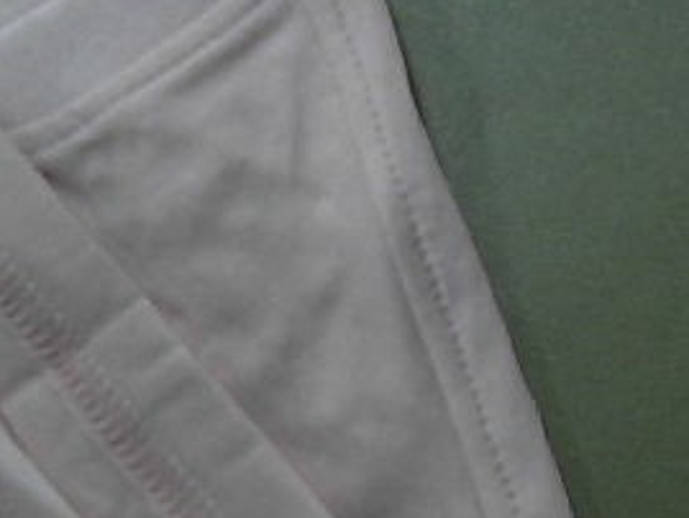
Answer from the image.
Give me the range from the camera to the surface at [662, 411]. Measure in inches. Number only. 6.3
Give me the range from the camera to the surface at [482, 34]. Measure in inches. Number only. 6.7
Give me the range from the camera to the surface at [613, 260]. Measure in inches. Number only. 6.4
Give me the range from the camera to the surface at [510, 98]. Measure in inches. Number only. 6.6
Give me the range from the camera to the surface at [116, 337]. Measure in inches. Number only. 6.9
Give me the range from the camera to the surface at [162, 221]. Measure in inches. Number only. 7.0
